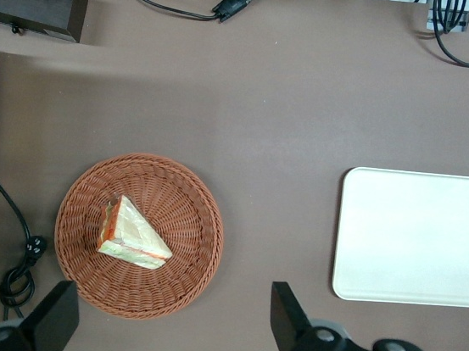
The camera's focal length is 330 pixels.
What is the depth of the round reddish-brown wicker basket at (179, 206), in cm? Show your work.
True size ≈ 29.0 cm
Edges: (55, 236), (222, 236)
Apparent size = 222 - 55 = 167 px
Distance from the camera = focal length × true size / apparent size = 330 × 29.0 / 167 = 57.3 cm
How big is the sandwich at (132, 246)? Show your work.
True size ≈ 12.5 cm
Edges: (105, 215), (150, 268)
Apparent size = √((150 - 105)² + (268 - 215)²) = 70 px
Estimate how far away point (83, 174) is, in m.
0.56
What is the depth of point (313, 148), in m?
0.64
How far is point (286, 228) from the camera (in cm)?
64.4
